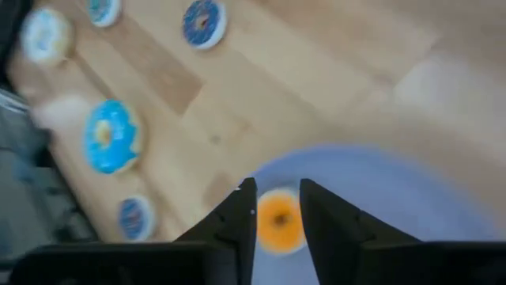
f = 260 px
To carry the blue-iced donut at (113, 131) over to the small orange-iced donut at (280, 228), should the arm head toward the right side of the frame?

yes

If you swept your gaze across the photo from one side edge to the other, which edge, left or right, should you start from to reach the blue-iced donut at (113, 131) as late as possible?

right

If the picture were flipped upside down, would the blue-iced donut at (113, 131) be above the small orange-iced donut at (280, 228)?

no

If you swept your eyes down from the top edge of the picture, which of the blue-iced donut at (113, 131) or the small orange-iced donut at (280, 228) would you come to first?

the blue-iced donut

